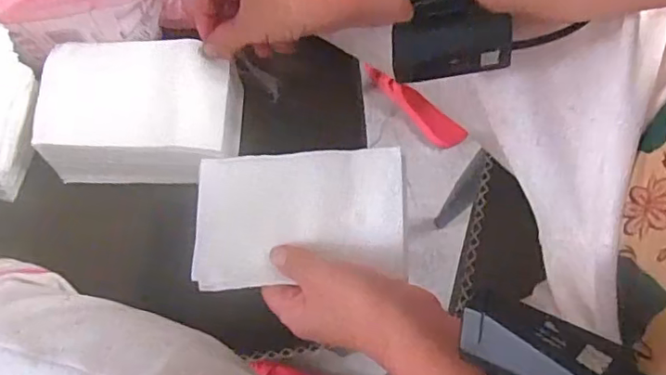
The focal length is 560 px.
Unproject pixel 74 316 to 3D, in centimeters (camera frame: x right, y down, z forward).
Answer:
(-16.3, 8.1, 35.5)

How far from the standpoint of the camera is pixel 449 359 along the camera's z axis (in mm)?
284

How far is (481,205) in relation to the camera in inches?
17.66

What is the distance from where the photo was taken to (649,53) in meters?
0.33

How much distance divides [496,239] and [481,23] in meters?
0.17

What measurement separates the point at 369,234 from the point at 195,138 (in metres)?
0.15

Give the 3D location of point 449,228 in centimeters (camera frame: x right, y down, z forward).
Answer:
(18.6, 6.6, 89.9)

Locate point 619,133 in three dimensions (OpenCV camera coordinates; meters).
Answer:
(0.165, -0.031, 0.324)

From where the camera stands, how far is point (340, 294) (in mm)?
319

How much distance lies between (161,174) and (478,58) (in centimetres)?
25.4

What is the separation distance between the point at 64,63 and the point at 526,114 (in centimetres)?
34.5

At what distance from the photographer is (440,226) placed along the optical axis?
90.7 centimetres

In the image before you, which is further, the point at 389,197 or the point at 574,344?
the point at 389,197

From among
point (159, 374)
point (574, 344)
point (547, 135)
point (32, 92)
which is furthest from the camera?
point (32, 92)

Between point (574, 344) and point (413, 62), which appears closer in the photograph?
point (574, 344)

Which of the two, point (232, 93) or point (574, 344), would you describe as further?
point (232, 93)

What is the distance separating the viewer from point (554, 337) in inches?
9.56

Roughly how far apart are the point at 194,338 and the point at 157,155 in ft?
0.46

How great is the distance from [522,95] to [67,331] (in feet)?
1.05

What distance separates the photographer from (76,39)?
1.444 ft

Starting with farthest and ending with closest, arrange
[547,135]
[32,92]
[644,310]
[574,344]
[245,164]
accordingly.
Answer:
[32,92] → [245,164] → [547,135] → [644,310] → [574,344]

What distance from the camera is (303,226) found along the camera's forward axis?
378mm

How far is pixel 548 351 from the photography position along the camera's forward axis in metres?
0.24
